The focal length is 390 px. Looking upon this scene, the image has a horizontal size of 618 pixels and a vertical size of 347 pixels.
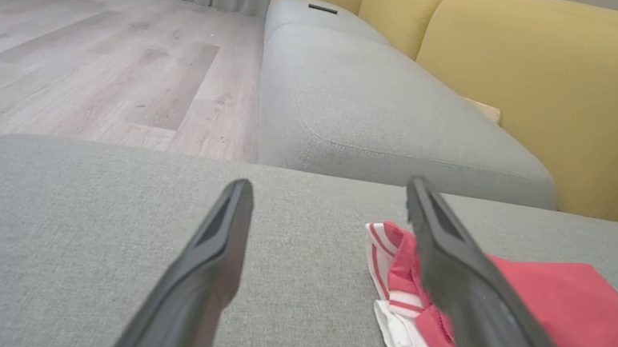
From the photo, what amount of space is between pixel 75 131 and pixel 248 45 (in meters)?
1.56

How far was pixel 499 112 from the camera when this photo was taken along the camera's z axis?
1037 mm

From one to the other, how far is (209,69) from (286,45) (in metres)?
0.78

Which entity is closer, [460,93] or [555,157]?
[555,157]

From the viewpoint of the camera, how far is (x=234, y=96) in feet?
5.40

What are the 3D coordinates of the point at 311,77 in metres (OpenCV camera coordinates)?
(0.007, -0.220, 0.883)

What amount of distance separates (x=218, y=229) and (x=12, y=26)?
2209 millimetres

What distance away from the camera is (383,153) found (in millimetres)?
660

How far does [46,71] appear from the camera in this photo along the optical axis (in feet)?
4.59

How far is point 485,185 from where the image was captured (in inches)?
27.50

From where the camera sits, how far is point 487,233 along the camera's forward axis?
40.6 cm

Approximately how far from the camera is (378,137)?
678mm

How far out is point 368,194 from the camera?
439mm

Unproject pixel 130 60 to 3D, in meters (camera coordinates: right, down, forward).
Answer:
(-0.782, -0.500, 1.724)

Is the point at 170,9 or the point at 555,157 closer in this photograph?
the point at 555,157

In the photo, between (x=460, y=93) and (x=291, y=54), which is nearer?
(x=291, y=54)

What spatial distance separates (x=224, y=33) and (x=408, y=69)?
1.83m

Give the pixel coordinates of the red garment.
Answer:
(558,323)
